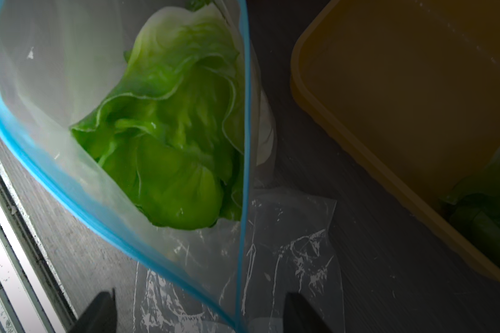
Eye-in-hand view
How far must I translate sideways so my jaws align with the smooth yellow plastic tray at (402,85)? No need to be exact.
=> Roughly 24 centimeters to the right.
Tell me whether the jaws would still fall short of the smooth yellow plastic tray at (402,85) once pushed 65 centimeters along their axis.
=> nope
